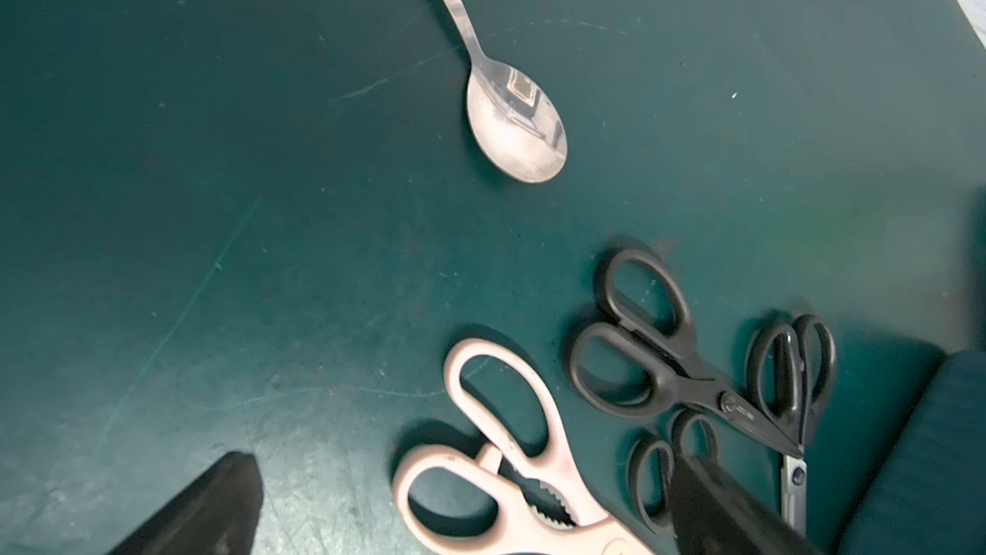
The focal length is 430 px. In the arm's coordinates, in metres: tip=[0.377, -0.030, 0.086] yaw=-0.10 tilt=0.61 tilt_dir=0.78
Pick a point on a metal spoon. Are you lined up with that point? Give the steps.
Metal spoon: at (514, 128)
Spot straight below the gripper: (385, 376)
Error right in the image ≈ 0.047 m
Error up in the image ≈ 0.089 m
Image right, in the arm's axes = (cos(yaw), sin(yaw)) = (cos(-0.10), sin(-0.10)) = (0.995, -0.100)
Image up, in the arm's axes = (-sin(yaw), cos(yaw)) = (0.100, 0.995)
Move = error right × image right + error up × image up = 0.047 × (0.995, -0.100) + 0.089 × (0.100, 0.995) = (0.056, 0.084) m
Target = tip + move = (0.377, -0.030) + (0.056, 0.084) = (0.433, 0.054) m
Distance to move = √(0.056² + 0.084²) = 0.101 m
Lined up (within 0.02 m)? 0.101 ≥ 0.02, so no
